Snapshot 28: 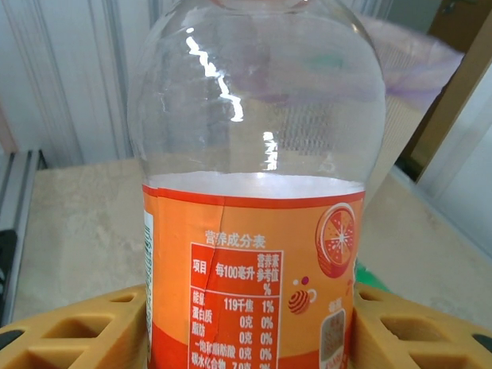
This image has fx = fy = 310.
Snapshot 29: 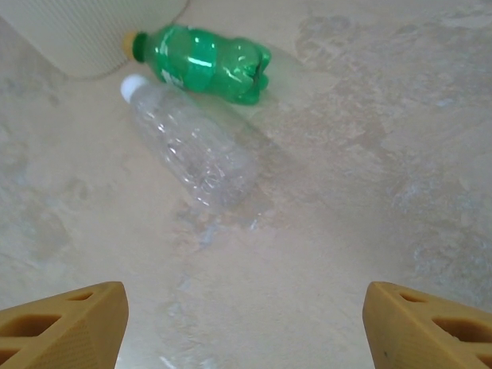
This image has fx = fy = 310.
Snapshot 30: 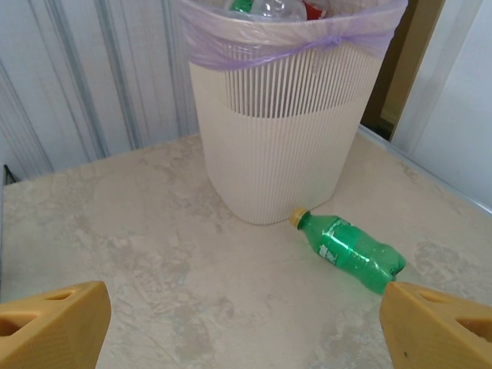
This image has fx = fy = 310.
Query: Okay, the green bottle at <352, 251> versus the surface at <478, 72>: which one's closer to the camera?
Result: The green bottle at <352, 251>.
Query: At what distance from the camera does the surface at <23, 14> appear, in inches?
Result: About 19.3 in.
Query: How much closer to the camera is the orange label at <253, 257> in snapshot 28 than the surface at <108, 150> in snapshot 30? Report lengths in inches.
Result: 25.3 in.
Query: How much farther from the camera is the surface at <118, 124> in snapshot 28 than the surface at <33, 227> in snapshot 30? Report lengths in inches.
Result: 6.8 in.
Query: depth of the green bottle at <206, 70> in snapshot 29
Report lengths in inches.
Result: About 11.8 in.
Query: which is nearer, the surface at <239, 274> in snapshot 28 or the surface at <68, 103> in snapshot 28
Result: The surface at <239, 274> in snapshot 28.
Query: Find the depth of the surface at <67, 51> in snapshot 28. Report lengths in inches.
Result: About 21.3 in.
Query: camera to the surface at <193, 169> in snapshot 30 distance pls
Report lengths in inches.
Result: About 23.8 in.
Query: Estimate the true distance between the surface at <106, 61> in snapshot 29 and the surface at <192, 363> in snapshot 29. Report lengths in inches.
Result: About 12.9 in.
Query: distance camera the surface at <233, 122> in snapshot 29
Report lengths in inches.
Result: About 12.7 in.
